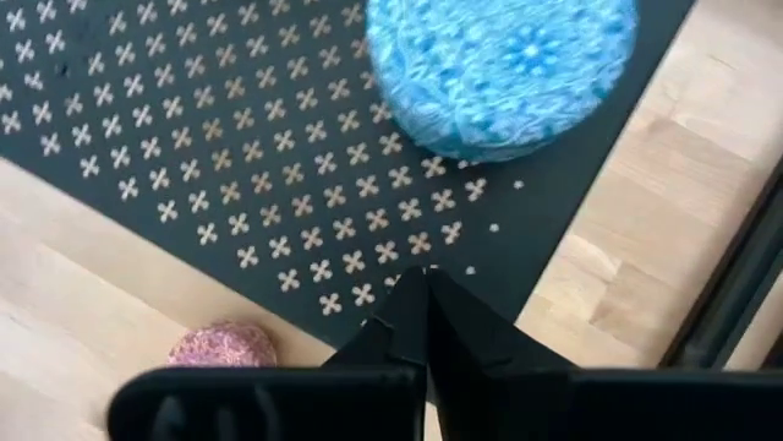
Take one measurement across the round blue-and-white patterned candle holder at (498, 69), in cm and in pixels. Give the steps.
Physical size ≈ 5.5 cm
Opposite edges: (378, 80), (616, 80)
Size in pixels = 616 − 378 = 238 px
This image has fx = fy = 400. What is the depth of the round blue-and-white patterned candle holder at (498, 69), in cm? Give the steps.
Depth = focal length × physical size / size in pixels = 400 × 5.5 / 238 = 9.2 cm
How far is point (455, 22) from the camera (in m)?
0.091
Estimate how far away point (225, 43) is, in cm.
13.5
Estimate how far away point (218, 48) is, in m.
0.135
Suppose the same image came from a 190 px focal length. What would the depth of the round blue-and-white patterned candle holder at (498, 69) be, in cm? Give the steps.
Depth = focal length × physical size / size in pixels = 190 × 5.5 / 238 = 4.4 cm
